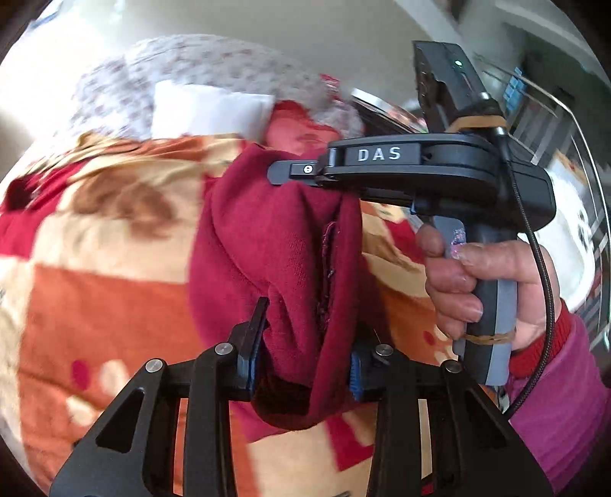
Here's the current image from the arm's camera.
(1) How do the spot at (x=392, y=93) and the spot at (x=129, y=329) compare, which is closer to the camera?
Solution: spot at (x=129, y=329)
(2) how far is it the spot at (x=193, y=397) to the spot at (x=285, y=145)
In cm, please. Leave out the unit.
Solution: 87.0
(3) Estimate the distance between the camera and the spot at (x=285, y=145). In cm, please. Leave out the unit.
Solution: 80.9
